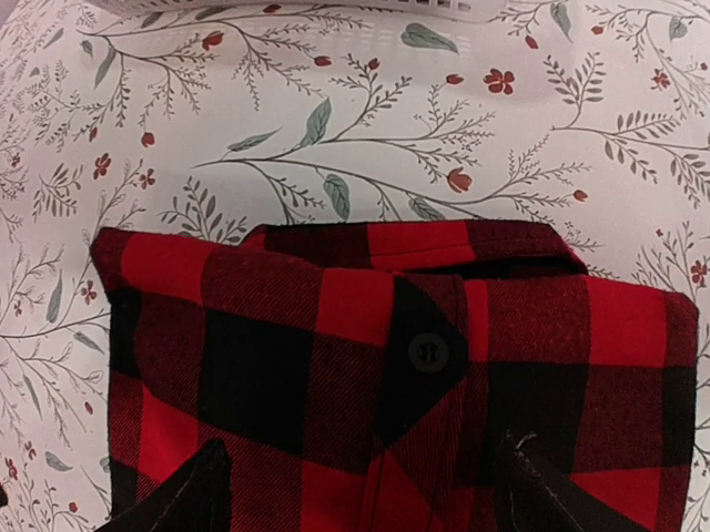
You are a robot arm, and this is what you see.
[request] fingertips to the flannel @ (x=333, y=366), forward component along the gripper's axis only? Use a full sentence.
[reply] The flannel @ (x=333, y=366) lies ahead of the gripper tips, along the gripper axis, by 0.7 inches.
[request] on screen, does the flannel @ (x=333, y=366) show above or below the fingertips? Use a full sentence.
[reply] The flannel @ (x=333, y=366) appears above the fingertips in the picture.
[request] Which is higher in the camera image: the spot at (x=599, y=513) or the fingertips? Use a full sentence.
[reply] The fingertips are higher in the camera image.
